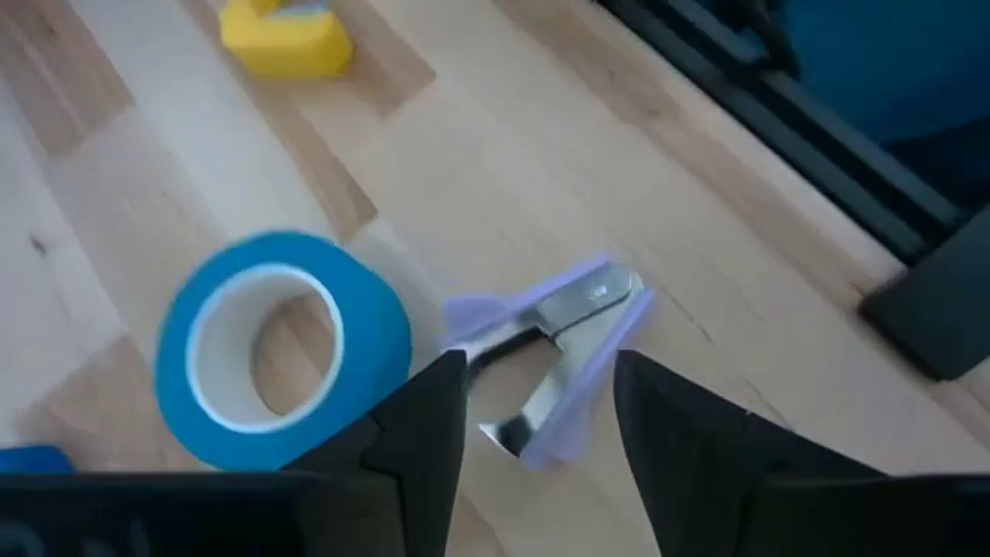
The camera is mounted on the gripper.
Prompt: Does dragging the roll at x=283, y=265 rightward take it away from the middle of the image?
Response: no

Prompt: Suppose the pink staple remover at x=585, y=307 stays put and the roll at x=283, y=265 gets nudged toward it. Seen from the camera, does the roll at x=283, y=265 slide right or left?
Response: right

